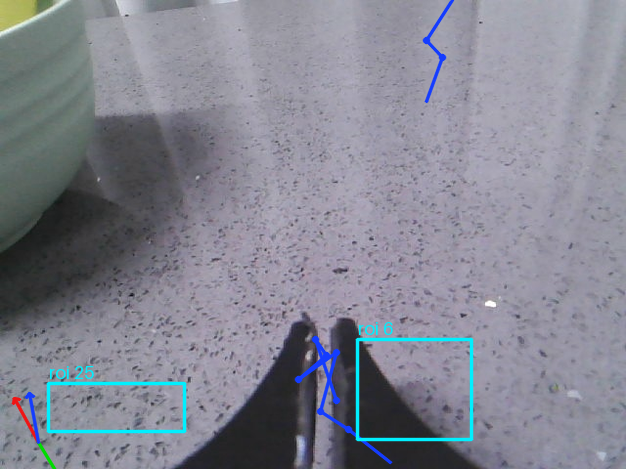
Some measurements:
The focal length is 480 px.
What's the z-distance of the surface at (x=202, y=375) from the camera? Roughly 16.0 cm.
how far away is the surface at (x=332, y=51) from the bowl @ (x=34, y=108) roughly 27.5 cm
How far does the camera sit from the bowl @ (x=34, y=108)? That's 17.9 cm.
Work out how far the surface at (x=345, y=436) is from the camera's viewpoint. Depth: 7.0 cm.
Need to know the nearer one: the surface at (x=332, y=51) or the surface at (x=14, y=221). The surface at (x=14, y=221) sits closer.
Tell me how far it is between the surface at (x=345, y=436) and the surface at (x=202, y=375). Around 10.1 cm.
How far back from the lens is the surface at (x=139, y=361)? Close to 16.7 cm.
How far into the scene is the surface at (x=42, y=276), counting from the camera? About 21.1 cm from the camera.
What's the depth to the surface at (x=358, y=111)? 30.6 cm, roughly.
